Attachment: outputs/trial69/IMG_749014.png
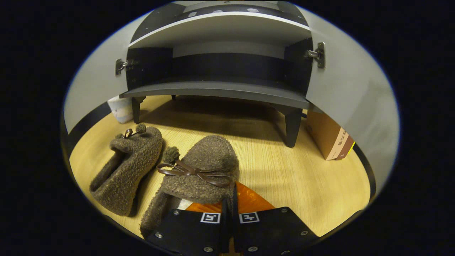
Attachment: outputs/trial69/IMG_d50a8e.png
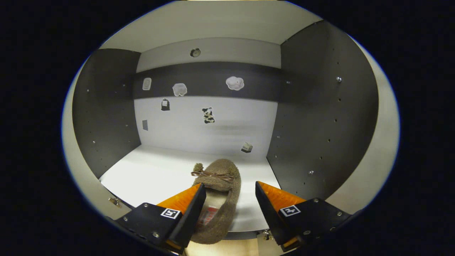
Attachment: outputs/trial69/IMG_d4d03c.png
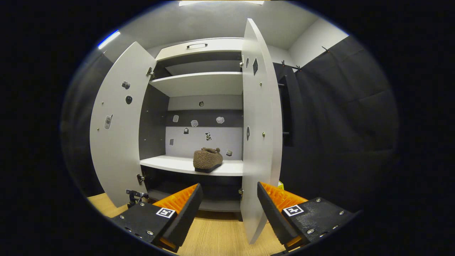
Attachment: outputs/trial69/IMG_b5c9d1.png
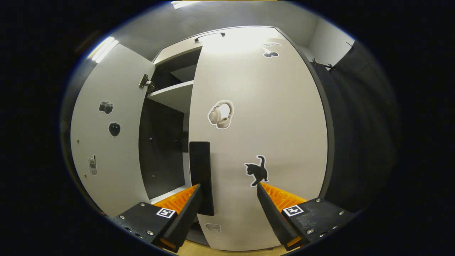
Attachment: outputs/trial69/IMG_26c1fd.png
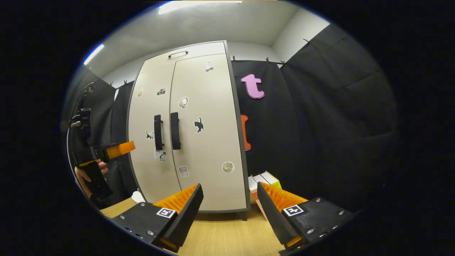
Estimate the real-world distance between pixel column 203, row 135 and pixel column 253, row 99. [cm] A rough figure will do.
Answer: 67 centimetres.
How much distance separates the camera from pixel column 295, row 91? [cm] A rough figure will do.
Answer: 86 centimetres.
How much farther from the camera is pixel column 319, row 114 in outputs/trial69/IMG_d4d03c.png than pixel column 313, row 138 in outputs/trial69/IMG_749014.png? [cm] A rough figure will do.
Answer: 44 centimetres.
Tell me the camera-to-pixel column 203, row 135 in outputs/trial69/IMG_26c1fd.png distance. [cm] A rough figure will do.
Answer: 39 centimetres.
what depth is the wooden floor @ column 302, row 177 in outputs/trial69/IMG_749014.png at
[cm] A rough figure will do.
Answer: 16 centimetres.
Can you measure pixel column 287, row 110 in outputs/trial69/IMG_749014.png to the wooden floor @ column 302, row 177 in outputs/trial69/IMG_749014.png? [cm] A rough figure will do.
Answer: 16 centimetres.
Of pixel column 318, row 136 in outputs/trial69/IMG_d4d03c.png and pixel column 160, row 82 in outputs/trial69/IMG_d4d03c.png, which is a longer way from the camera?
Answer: Pixel column 318, row 136 in outputs/trial69/IMG_d4d03c.png.
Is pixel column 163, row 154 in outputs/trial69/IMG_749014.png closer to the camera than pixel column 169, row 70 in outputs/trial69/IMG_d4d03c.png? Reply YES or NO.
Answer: YES.
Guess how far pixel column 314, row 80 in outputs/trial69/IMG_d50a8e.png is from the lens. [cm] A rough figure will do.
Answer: 12 centimetres.
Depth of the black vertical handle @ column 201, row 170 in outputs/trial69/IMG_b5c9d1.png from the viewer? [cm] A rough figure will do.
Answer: 15 centimetres.
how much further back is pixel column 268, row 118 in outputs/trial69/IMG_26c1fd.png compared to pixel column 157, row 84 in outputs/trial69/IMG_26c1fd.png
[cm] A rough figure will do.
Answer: 46 centimetres.
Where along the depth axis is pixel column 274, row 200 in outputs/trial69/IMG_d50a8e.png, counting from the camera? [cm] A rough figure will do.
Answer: 9 centimetres.
